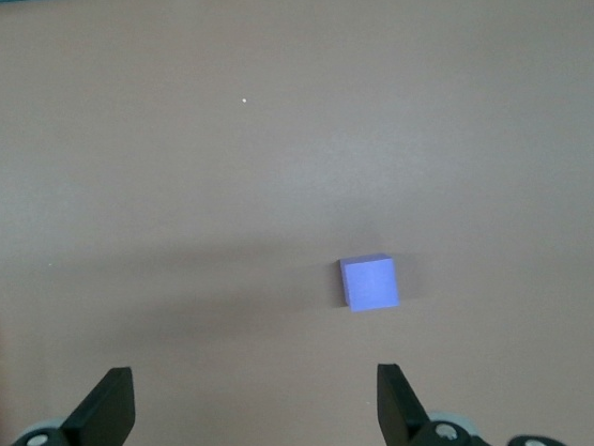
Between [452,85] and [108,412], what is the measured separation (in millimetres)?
571

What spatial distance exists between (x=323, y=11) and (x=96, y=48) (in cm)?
31.6

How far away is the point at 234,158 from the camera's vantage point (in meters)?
0.566

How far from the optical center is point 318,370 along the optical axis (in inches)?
22.80

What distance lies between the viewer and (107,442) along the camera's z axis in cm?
12.4

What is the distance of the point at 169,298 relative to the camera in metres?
0.572

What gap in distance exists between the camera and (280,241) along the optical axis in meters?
0.571

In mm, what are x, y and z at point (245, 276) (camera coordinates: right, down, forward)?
(-71, 74, 572)

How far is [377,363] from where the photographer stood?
0.579 m

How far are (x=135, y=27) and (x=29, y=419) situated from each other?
1.892 feet

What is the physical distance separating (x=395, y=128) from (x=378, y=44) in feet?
0.382

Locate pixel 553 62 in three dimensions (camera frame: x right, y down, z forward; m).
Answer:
(0.346, -0.217, 0.564)

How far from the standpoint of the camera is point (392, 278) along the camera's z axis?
0.516 meters

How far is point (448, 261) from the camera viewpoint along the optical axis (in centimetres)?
57.5

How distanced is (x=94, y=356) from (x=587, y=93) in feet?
2.525

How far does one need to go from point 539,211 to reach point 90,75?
64.6cm

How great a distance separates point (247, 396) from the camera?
0.579m

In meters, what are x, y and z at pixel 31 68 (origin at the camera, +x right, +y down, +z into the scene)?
(-0.370, -0.215, 0.559)
